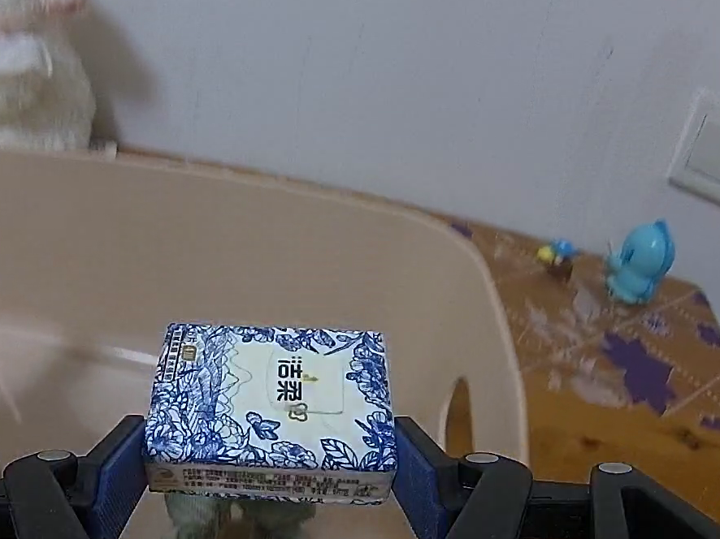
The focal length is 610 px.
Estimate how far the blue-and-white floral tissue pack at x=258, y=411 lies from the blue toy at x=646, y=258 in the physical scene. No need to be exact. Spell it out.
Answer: Forty-one centimetres.
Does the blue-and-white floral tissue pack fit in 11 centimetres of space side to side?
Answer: Yes.
